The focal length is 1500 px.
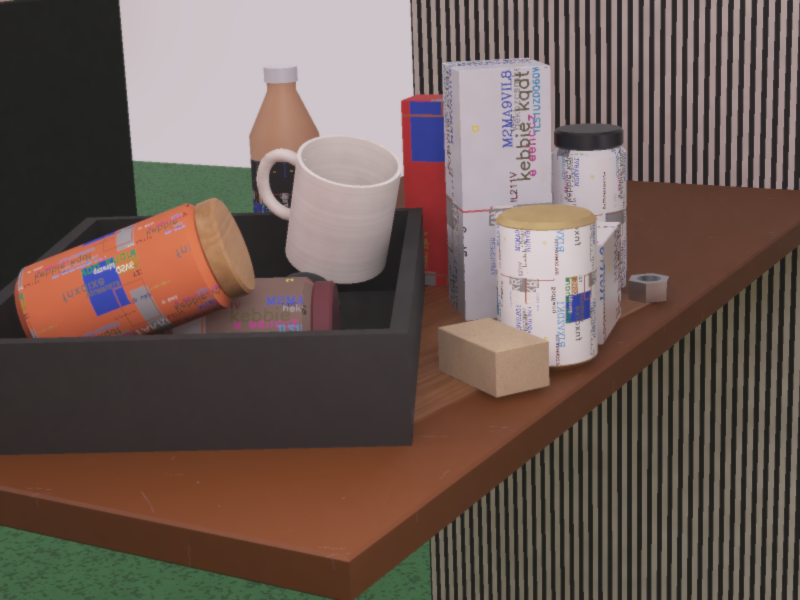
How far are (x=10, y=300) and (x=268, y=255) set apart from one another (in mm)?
308

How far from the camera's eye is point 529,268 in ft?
3.51

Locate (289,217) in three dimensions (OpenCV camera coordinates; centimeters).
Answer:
(-8.9, -6.6, 120.1)

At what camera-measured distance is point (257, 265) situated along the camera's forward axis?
1333 millimetres

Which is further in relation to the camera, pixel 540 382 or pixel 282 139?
pixel 282 139

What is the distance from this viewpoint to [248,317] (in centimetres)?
102.7

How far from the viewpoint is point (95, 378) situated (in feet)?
3.13

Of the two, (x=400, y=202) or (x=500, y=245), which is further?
(x=400, y=202)

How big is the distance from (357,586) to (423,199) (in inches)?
22.59

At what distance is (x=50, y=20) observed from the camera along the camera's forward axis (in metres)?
4.24

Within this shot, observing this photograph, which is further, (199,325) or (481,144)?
(481,144)

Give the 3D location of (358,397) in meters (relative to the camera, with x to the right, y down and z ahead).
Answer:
(-0.026, 0.062, 0.952)

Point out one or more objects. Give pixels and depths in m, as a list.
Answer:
- box [493, 357]: 1.029 m
- nut [649, 288]: 1.258 m

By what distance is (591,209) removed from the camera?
4.120 feet

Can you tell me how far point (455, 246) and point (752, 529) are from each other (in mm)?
794

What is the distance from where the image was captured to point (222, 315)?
3.374ft

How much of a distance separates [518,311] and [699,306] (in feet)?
0.88

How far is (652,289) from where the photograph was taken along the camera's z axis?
4.129 feet
